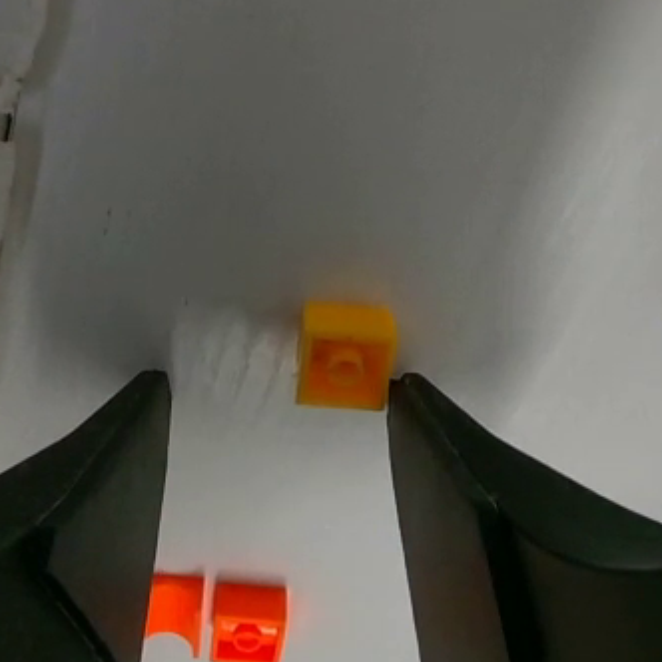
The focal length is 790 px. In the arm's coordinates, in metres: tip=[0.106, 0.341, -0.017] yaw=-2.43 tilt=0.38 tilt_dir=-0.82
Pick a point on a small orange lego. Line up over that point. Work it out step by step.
Small orange lego: pixel (248, 615)
Spot straight below the gripper: (277, 386)
Gap right in the image ≈ -0.008 m
Gap up in the image ≈ -0.059 m
Image right, in the arm's axes = (cos(yaw), sin(yaw)) = (cos(-2.43), sin(-2.43)) = (-0.757, -0.653)
Image up, in the arm's axes = (-sin(yaw), cos(yaw)) = (0.653, -0.757)
Move = gap right × image right + gap up × image up = -0.008 × (-0.757, -0.653) + (-0.059) × (0.653, -0.757) = (-0.032, 0.050) m
New position = tip + move = (0.106, 0.341) + (-0.032, 0.050) = (0.074, 0.391) m
Distance to move = √((-0.032)² + 0.050²) = 0.059 m
Lined up to begin with (within 0.02 m)? 0.059 ≥ 0.02, so no
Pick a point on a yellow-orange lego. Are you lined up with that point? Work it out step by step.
Yellow-orange lego: pixel (345, 339)
Spot straight below the gripper: (277, 386)
Gap right in the image ≈ 0.012 m
Gap up in the image ≈ 0.015 m
Image right, in the arm's axes = (cos(yaw), sin(yaw)) = (cos(-2.43), sin(-2.43)) = (-0.757, -0.653)
Image up, in the arm's axes = (-sin(yaw), cos(yaw)) = (0.653, -0.757)
Move = gap right × image right + gap up × image up = 0.012 × (-0.757, -0.653) + 0.015 × (0.653, -0.757) = (0.001, -0.019) m
New position = tip + move = (0.106, 0.341) + (0.001, -0.019) = (0.107, 0.322) m
Distance to move = √(0.001² + (-0.019)²) = 0.019 m
Lined up (within 0.02 m)? 0.019 < 0.02, so yes
